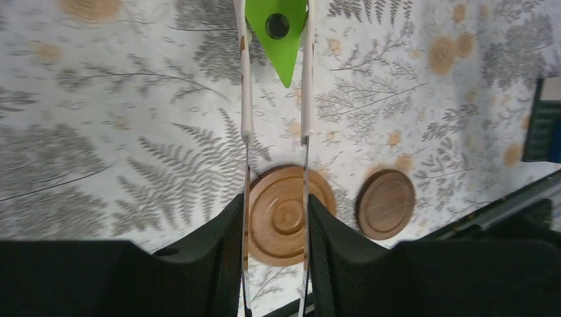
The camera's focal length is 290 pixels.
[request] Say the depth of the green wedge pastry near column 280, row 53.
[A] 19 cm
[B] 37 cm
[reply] [A]
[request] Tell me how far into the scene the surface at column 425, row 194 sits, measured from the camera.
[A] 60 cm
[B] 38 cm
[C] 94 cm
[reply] [B]
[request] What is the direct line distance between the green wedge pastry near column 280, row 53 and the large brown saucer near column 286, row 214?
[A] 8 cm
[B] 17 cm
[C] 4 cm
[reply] [B]
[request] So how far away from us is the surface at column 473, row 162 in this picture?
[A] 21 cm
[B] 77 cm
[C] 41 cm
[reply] [C]
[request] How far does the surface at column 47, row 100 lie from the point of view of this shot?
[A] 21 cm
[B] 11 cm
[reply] [A]
